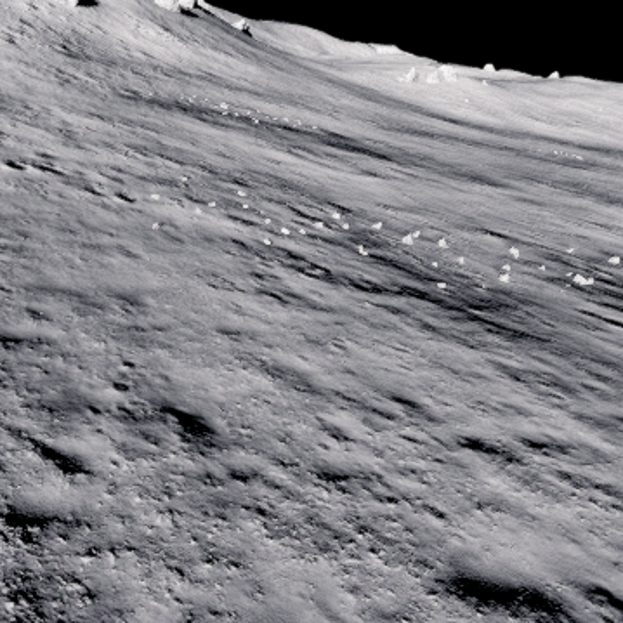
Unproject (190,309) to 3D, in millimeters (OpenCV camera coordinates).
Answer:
(-2587, -27, 11439)

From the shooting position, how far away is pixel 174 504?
6.53m

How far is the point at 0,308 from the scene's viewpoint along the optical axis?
9572mm

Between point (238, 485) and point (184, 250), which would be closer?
point (238, 485)

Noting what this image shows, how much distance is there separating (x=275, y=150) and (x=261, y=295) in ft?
62.5

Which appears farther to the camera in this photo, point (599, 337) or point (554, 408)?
point (599, 337)

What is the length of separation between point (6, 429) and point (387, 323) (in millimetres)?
8756

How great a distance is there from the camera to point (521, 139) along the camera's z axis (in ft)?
234

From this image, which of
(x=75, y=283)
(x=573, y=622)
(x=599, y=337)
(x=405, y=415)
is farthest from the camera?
(x=599, y=337)

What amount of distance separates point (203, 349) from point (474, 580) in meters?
5.71

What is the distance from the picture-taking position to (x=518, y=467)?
935 centimetres

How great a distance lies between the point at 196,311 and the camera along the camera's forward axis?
37.5ft

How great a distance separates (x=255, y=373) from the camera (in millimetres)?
9828

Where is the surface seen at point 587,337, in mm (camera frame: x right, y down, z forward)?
(6940, 742, 15623)

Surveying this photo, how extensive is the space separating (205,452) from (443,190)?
2568 centimetres

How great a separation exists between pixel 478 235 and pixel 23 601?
2140cm

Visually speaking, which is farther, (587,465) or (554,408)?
(554,408)

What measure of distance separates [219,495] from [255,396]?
8.17 feet

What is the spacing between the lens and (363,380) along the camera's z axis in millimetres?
10591

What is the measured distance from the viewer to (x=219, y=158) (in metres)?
25.0

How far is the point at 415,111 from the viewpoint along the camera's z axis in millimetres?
70749

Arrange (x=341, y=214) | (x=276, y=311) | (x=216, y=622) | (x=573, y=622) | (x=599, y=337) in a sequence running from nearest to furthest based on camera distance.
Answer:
(x=216, y=622)
(x=573, y=622)
(x=276, y=311)
(x=599, y=337)
(x=341, y=214)

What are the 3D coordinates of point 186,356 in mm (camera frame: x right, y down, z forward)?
(-2279, 820, 9750)
